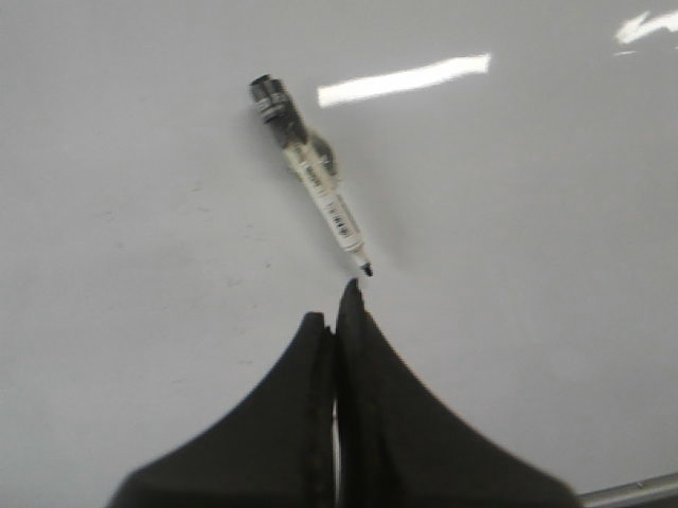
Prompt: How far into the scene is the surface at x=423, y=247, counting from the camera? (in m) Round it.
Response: 0.35 meters or so.

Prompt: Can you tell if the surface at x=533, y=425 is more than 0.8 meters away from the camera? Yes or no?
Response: No

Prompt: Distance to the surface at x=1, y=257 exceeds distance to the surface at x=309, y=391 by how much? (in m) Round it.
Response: Roughly 0.24 meters.

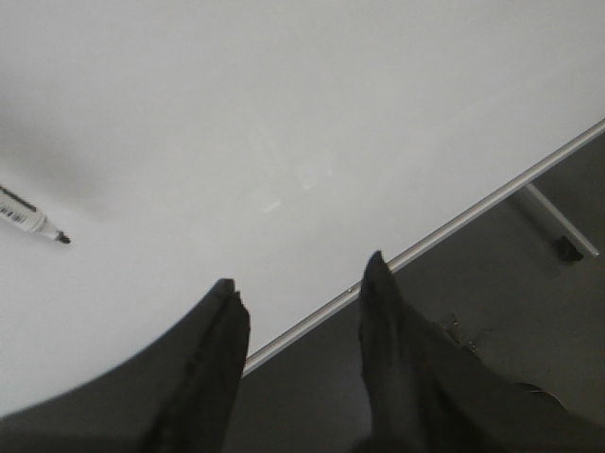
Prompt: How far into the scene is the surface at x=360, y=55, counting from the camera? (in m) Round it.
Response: 0.35 meters or so.

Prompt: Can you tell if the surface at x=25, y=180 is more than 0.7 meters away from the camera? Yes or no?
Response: No

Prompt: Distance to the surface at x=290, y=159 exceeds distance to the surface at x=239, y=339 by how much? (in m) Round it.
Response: Roughly 0.26 meters.

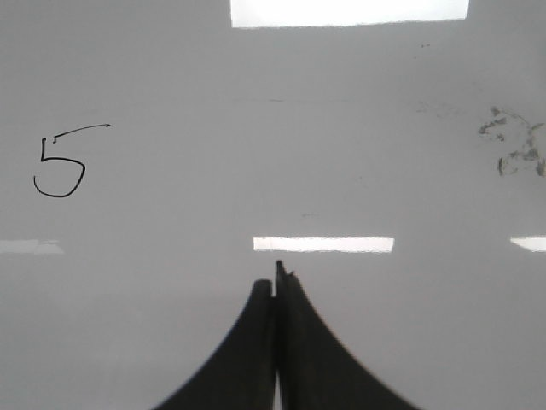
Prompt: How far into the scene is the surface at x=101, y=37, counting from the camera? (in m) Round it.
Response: 0.37 meters or so.

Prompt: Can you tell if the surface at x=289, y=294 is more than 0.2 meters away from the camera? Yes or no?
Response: No

